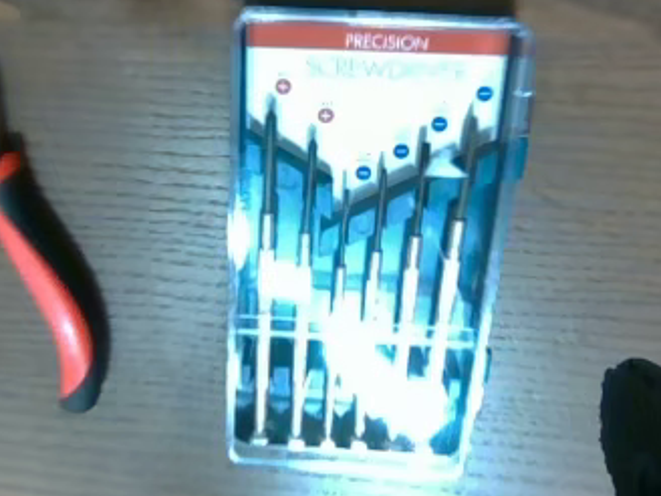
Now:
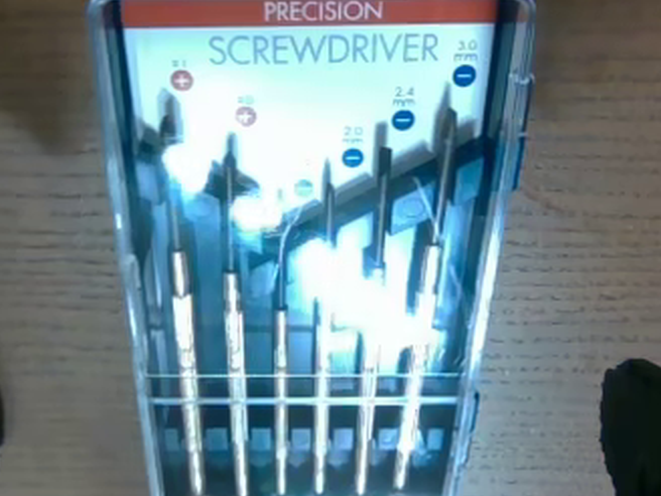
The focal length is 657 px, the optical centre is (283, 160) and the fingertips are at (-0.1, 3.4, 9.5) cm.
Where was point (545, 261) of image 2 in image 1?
[544, 245]
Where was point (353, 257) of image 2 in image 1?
[398, 226]
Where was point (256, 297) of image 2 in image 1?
[323, 254]
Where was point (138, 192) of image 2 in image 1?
[243, 167]
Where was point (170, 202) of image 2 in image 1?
[266, 176]
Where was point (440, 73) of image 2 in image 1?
[467, 91]
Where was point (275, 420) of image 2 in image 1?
[327, 363]
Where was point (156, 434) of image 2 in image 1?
[233, 370]
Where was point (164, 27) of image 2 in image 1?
[275, 47]
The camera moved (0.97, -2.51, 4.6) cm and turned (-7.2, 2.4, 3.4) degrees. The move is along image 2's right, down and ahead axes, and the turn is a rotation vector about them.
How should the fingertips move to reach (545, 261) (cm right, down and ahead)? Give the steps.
In image 1: (544, 245)
Lens distortion: small
With the camera's turn undone = (544, 245) rotated by (7.2, -2.4, -3.4) degrees = (513, 147)
Parallax in y = 147 - 261 = -114 px
Pixels from centre = 147 - 160 = -13 px
Depth = (focal length · move down - pixels from centre · move ahead) / parallax = (657 · (-2.51) - (-13) · 4.6) / (-114) = (-1649.07 - (-59.8)) / (-114) = -1589.27 / (-114) = 13.9 cm
Right of the camera = (x - centre x) · depth / focal length = (545 - 283) · 13.9 / 657 = 5.5 cm
Down from the camera = (y - centre y) · depth / focal length = (261 - 160) · 13.9 / 657 = 2.1 cm
Offset = (right, down, depth) - fingertips = (5.5, 2.1, 13.9) - (-0.1, 3.4, 9.5) = (5.6, -1.3, 4.4) cm
Is that point where the fingertips would close? no
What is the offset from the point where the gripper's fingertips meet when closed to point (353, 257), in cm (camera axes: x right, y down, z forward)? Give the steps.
In image 1: (398, 226)
Lens distortion: small
With the camera's turn undone = (398, 226) rotated by (7.2, -2.4, -3.4) degrees = (371, 137)
Parallax in y = 137 - 257 = -120 px
Pixels from centre = 137 - 160 = -23 px
Depth = (focal length · move down - pixels from centre · move ahead) / parallax = (657 · (-2.51) - (-23) · 4.6) / (-120) = (-1649.07 - (-105.8)) / (-120) = -1543.27 / (-120) = 12.9 cm
Right of the camera = (x - centre x) · depth / focal length = (353 - 283) · 12.9 / 657 = 1.4 cm
Down from the camera = (y - centre y) · depth / focal length = (257 - 160) · 12.9 / 657 = 1.9 cm
Offset = (right, down, depth) - fingertips = (1.4, 1.9, 12.9) - (-0.1, 3.4, 9.5) = (1.5, -1.5, 3.4) cm
Is that point where the fingertips would close? no
